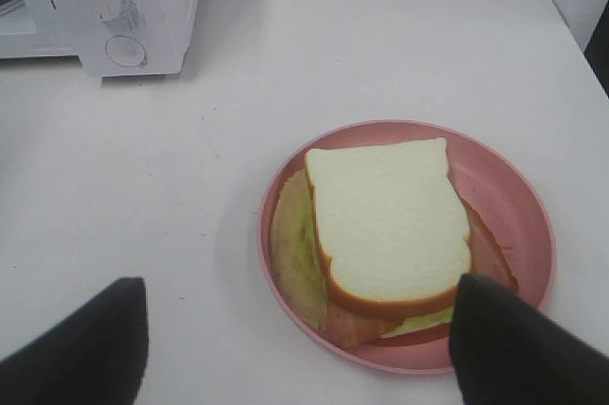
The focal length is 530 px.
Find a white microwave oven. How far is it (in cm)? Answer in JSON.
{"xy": [113, 4], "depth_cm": 44.1}
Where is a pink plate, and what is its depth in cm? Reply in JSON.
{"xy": [484, 180], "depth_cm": 42.6}
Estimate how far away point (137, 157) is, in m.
0.478
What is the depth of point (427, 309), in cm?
33.2
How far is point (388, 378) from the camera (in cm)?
34.8
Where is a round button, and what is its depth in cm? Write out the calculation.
Position in the image: (125, 50)
Opposite edges: (105, 51), (144, 51)
Size in the image = 144 - 105 = 39 px
True size ~ 3.5 cm
Distance from the camera = focal length * true size / size in the image = 530 * 3.5 / 39 = 47.6 cm
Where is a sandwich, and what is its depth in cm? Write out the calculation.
Position in the image: (376, 238)
Opposite edges: (329, 149), (425, 340)
Size in the image = sqrt((425 - 329)**2 + (340 - 149)**2) = 214 px
True size ~ 15.1 cm
Distance from the camera = focal length * true size / size in the image = 530 * 15.1 / 214 = 37.4 cm
